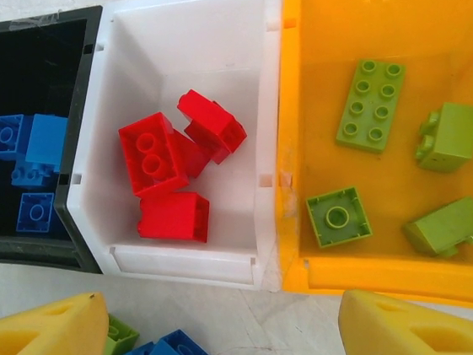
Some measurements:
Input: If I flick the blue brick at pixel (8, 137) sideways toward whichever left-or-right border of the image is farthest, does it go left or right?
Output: right
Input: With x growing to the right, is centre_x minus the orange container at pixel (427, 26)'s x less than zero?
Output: yes
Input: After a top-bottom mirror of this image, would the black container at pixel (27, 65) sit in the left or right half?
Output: left
